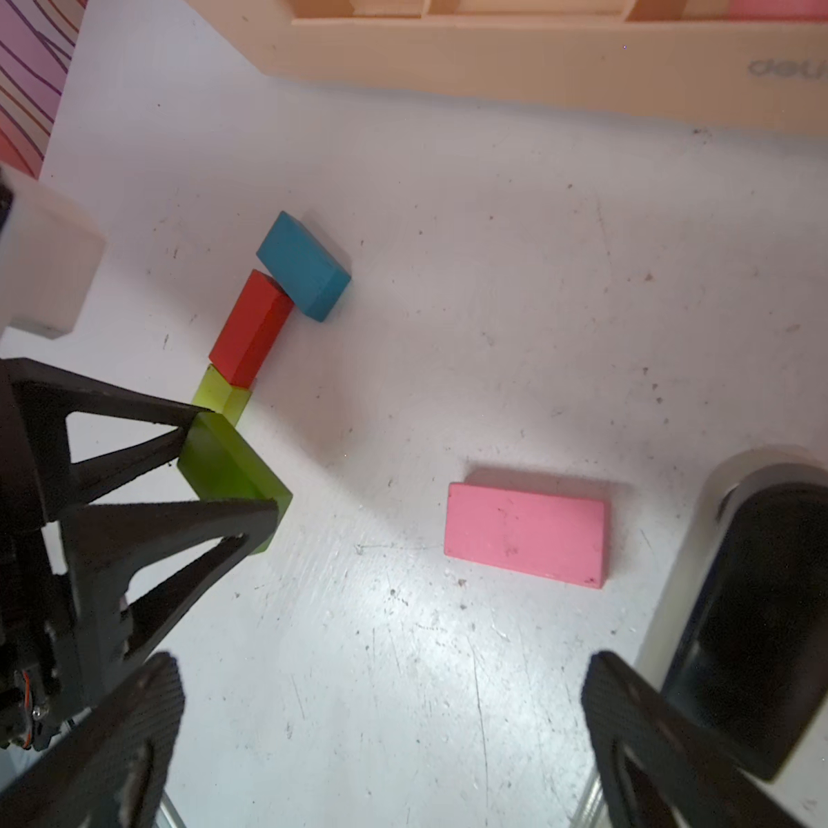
Query: The green block at pixel (228, 466), left of the hand or right of it?
Result: Left.
Query: The pink block at pixel (525, 534) is to the right of the end effector, true?
Result: Yep.
Query: Quick check: fingertips to the pink block at pixel (525, 534), along the approach axis, how far? A rough figure will do.
Result: ~0.08 meters.
Query: Given the gripper's current pointing direction, how far ahead of the fingertips is the green block at pixel (228, 466)? A rough figure will do.
Result: ~0.11 meters.
